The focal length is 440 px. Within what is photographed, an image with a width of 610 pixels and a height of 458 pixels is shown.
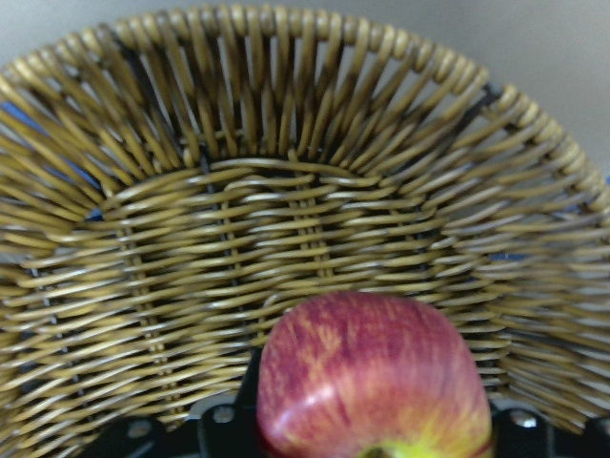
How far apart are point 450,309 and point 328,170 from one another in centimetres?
6.9

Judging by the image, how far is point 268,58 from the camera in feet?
0.396

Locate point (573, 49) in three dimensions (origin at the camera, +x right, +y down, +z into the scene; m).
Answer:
(0.091, -0.062, 0.151)

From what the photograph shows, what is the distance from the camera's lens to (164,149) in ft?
0.461

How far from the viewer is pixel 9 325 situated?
0.475 feet

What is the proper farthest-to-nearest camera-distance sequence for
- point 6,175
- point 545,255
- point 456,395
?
point 545,255, point 6,175, point 456,395

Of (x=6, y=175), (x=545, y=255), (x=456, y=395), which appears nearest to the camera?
(x=456, y=395)

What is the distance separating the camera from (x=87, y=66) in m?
0.108

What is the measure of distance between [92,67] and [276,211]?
68 mm

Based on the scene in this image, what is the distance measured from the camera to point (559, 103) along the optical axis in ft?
0.509

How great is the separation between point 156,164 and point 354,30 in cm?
7.5

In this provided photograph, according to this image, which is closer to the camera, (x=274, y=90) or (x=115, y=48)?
(x=115, y=48)

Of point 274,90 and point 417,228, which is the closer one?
point 274,90

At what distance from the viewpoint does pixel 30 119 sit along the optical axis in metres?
0.118

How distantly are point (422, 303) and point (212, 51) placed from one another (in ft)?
0.288

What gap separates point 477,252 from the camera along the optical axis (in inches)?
6.13

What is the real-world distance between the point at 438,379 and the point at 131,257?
104 mm

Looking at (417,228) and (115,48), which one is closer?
(115,48)

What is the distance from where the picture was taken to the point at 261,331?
160 millimetres

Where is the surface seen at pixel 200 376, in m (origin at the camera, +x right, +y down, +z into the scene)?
(-0.040, 0.054, 0.161)

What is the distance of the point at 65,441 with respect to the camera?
157 millimetres

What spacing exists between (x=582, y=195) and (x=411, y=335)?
0.068 meters

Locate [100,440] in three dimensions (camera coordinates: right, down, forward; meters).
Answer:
(-0.048, 0.049, 0.102)
